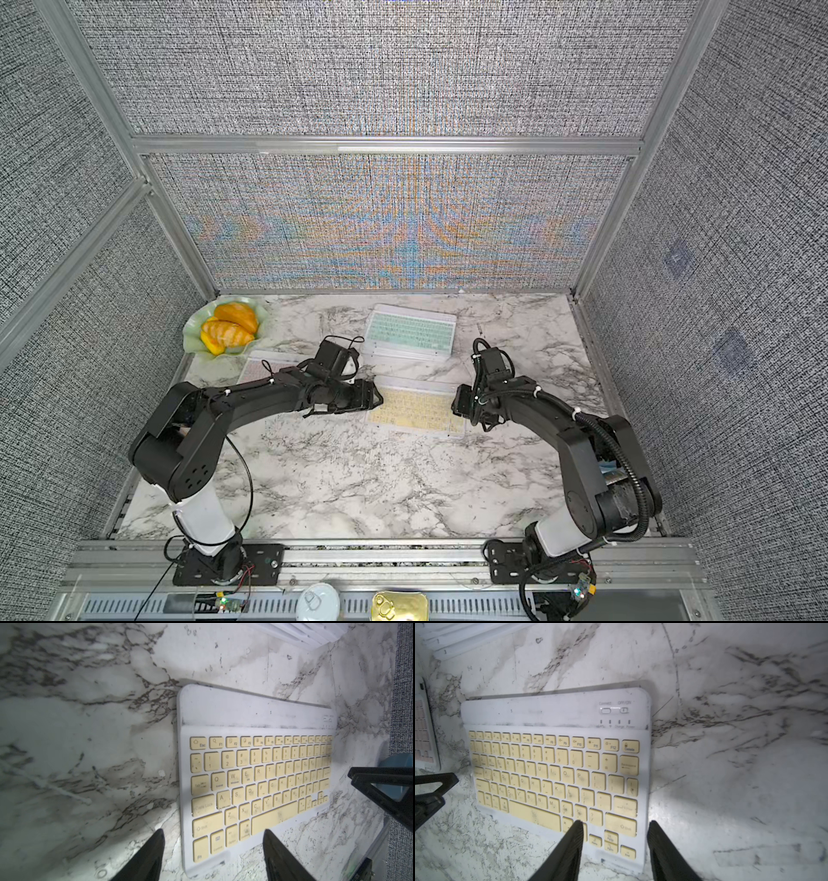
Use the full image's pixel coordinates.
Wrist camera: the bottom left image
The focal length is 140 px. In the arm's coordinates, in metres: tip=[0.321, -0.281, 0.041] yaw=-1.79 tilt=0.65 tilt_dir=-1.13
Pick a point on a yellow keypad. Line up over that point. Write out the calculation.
Yellow keypad: at (256, 717)
Where the gripper would land: (193, 817)
Gap right in the picture: about 0.069 m
Gap up in the picture: about 0.080 m
Picture right, in the arm's axes = (cos(yaw), sin(yaw)) = (cos(-1.79), sin(-1.79)) = (-0.217, -0.976)
Picture up, in the arm's axes = (-sin(yaw), cos(yaw)) = (0.976, -0.217)
Move = gap right * picture right + gap up * picture up = 0.069 * (-0.217, -0.976) + 0.080 * (0.976, -0.217) = (0.063, -0.085) m
New position = tip + move = (0.321, -0.281) + (0.063, -0.085) = (0.384, -0.366) m
Length of the move = sqrt(0.063^2 + (-0.085)^2) = 0.106 m
Already lined up (within 0.02 m)? 0.106 >= 0.02, so no
